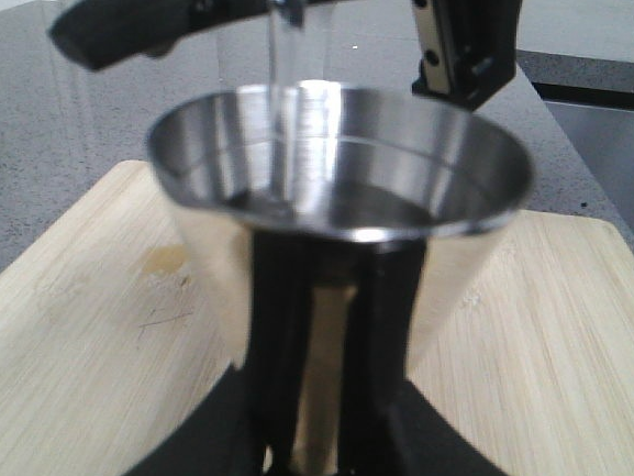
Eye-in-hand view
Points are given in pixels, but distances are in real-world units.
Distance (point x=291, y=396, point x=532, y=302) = 0.19 m
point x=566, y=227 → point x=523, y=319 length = 0.09 m
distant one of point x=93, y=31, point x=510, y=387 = point x=510, y=387
